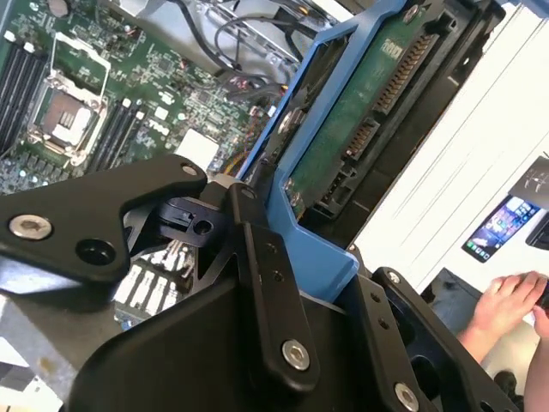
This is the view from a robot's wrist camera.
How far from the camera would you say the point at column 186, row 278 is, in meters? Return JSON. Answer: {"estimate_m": 0.505}
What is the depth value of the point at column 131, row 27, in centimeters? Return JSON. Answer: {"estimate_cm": 40.6}
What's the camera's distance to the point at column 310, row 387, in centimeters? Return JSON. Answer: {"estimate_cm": 6.1}
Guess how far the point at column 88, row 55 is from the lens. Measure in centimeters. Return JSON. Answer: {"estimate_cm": 41.1}
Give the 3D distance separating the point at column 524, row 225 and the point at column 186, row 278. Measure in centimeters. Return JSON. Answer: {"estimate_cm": 71.5}
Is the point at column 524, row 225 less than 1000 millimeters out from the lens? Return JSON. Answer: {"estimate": true}
